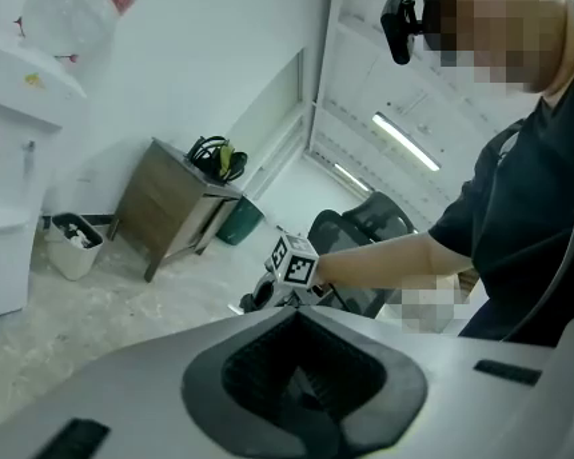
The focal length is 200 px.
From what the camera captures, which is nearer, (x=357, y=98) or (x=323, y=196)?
(x=357, y=98)

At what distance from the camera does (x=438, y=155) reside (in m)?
2.528

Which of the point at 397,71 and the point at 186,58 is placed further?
the point at 397,71

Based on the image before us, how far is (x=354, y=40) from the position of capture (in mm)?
1696

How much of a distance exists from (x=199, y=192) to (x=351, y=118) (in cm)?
340.2

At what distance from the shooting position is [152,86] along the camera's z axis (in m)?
0.853

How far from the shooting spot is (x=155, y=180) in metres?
1.075

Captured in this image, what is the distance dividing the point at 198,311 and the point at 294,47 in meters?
2.536

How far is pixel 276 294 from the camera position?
39.7cm

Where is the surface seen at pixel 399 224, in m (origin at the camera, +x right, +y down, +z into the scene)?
(0.474, -0.013, 0.780)

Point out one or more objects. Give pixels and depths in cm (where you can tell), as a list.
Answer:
- small bin [74,243]
- wooden desk [176,203]: 107.8 cm

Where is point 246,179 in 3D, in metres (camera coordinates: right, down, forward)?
(-0.742, -0.899, 3.534)

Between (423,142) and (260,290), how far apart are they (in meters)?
3.330

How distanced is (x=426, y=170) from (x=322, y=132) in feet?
8.095

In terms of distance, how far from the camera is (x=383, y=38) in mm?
1399

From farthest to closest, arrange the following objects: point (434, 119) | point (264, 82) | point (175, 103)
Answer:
point (434, 119) > point (264, 82) > point (175, 103)

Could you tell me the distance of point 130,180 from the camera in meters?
1.100

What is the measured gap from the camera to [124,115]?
0.841m
